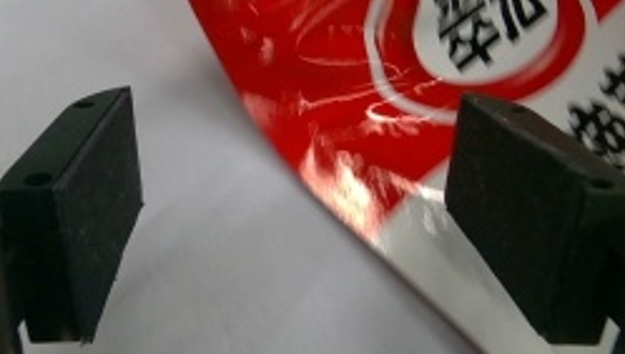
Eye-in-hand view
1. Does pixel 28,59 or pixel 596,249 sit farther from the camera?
Pixel 28,59 is the more distant one.
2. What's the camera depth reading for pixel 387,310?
Roughly 12.4 cm from the viewpoint.
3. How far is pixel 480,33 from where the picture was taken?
Close to 15.8 cm.
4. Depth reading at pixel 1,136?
Maybe 12.5 cm.
